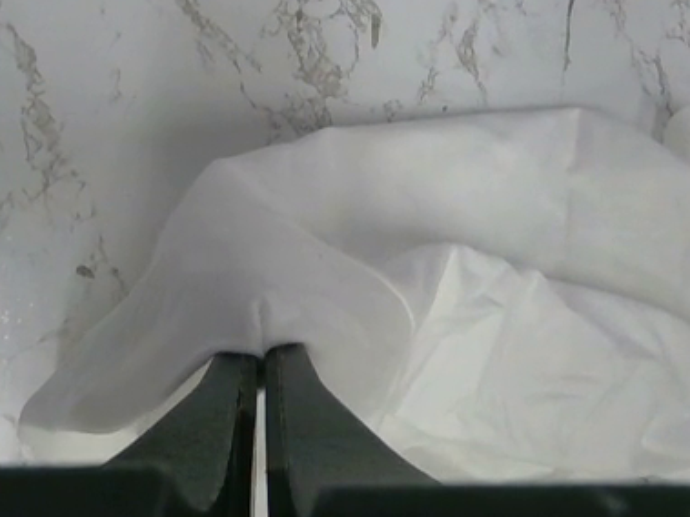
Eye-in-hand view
From the look of it, point <317, 77> is 42.0 centimetres from the camera.
The distance from the camera to point <559, 212> is 46.3 centimetres.
The z-distance from the camera to point <115, 237> is 38.3 centimetres.
The depth of point <687, 99> is 51.8 centimetres.
Of point <6, 13> and point <448, 115>, the more remote from the camera is point <448, 115>.
